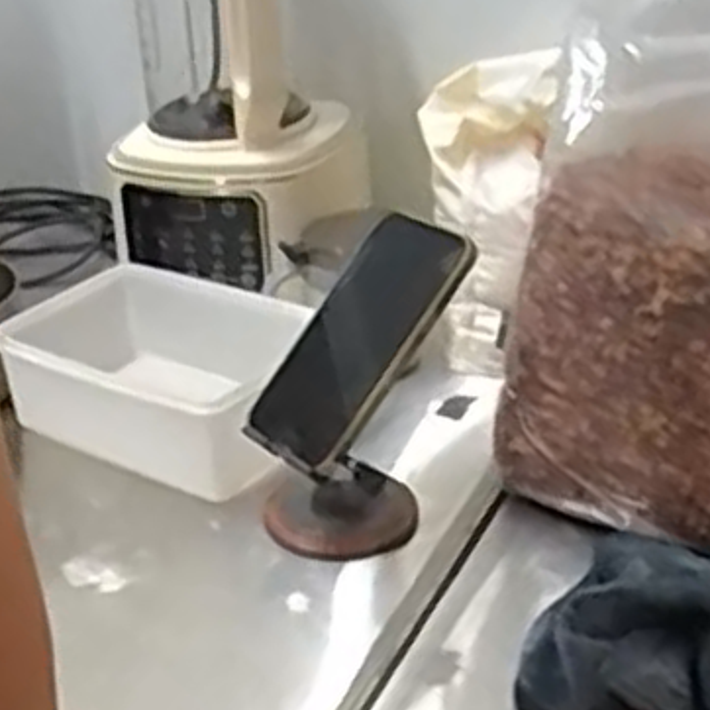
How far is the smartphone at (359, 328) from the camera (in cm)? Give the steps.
Edges: (440, 226), (283, 460)
True size parallel to the image plane ~ 16.5 cm
Size in the image = sqrt((440 - 283)**2 + (460 - 226)**2) = 282 px
Focal length ~ 1280 px
Depth = focal length * true size / size in the image = 1280 * 16.5 / 282 = 74.9 cm
